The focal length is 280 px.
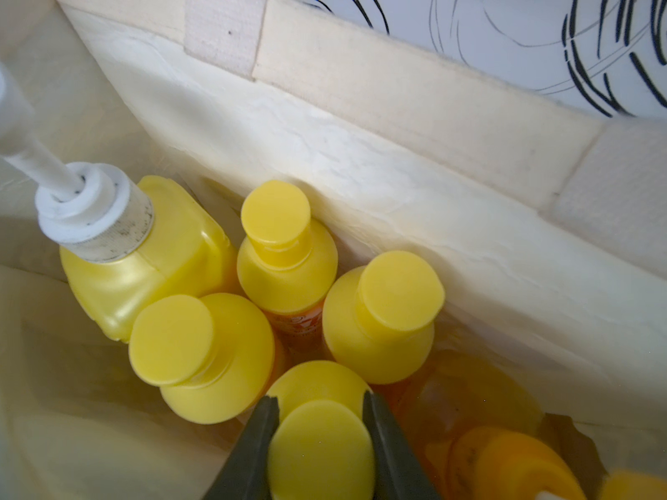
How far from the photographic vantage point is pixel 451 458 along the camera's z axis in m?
0.102

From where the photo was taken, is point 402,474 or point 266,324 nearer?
point 402,474

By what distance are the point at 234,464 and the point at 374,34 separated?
0.129 meters

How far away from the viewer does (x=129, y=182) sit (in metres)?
0.109

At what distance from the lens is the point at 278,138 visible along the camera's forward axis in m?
0.125

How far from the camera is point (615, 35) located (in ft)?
0.949

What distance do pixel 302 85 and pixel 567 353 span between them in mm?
144

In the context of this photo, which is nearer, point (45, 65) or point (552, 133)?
point (552, 133)

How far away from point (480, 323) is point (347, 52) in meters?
0.120

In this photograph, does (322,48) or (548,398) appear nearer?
(322,48)

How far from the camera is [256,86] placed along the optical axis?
118mm

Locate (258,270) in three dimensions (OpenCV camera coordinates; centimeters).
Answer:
(-3.6, 0.9, 13.1)

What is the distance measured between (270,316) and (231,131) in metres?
0.089

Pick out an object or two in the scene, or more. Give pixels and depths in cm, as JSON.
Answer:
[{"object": "orange pump bottle", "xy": [502, 458], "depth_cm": 9.0}, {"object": "yellow white-pump bottle", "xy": [151, 258], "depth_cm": 12.0}]

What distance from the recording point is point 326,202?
12.7cm

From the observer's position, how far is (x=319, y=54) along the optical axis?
0.107 meters

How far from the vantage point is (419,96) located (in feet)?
0.327

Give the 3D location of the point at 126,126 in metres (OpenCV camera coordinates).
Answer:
(-0.130, -0.072, 0.168)
